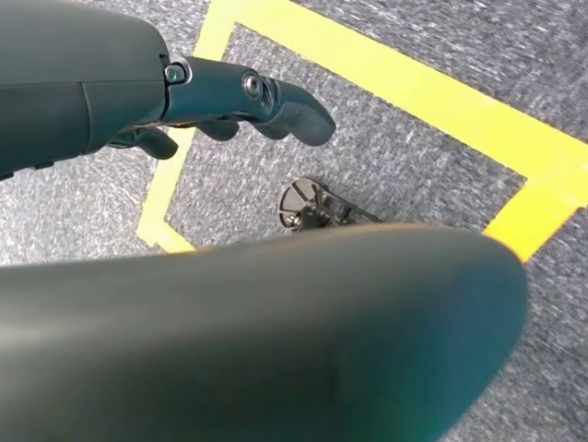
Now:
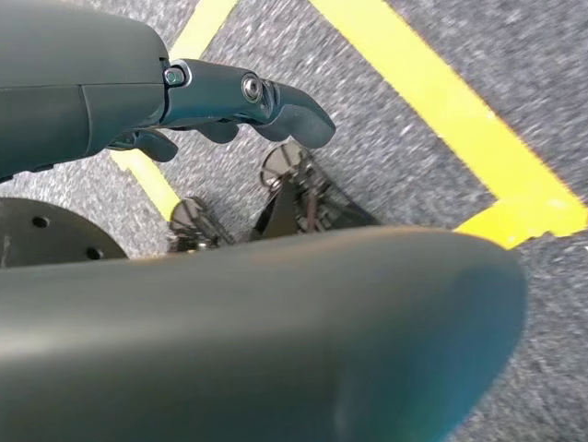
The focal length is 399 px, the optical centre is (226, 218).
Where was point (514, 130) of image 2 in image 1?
[520, 106]
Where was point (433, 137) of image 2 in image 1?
[440, 136]
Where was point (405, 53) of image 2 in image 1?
[386, 65]
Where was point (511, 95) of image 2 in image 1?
[503, 75]
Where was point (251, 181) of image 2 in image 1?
[272, 225]
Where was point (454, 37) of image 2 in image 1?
[429, 37]
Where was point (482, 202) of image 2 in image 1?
[511, 186]
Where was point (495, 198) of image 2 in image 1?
[523, 179]
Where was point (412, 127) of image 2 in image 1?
[415, 132]
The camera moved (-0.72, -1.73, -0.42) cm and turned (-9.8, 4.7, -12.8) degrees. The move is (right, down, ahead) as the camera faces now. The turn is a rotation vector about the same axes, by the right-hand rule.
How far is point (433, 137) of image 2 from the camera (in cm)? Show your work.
Match in image 1: (440, 136)
Lens distortion: small
With the camera's turn undone = (440, 136) rotated by (9.8, -4.7, 12.8) degrees = (427, 114)
Shift in y = 114 - 137 = -23 px
Pixels from centre = 114 - 218 = -104 px
Depth = (focal length · move down - pixels from centre · move ahead) / shift = (399 · (-1.73) - (-104) · (-0.42)) / (-23) = (-690.27 - 43.68) / (-23) = -733.95 / (-23) = 31.9 cm
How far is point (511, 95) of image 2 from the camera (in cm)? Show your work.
Match in image 1: (503, 75)
Lens distortion: small
With the camera's turn undone = (503, 75) rotated by (9.8, -4.7, 12.8) degrees = (505, 68)
Shift in y = 68 - 95 = -27 px
Pixels from centre = 68 - 218 = -150 px
Depth = (focal length · move down - pixels from centre · move ahead) / shift = (399 · (-1.73) - (-150) · (-0.42)) / (-27) = (-690.27 - 63) / (-27) = -753.27 / (-27) = 27.9 cm
